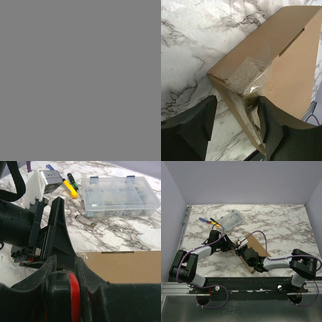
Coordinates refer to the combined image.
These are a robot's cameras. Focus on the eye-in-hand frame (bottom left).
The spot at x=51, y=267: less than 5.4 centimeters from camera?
no
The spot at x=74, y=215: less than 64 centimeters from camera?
yes
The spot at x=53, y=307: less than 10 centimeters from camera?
yes
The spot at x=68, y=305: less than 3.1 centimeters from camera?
no
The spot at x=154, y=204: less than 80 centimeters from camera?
yes
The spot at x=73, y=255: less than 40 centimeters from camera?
yes
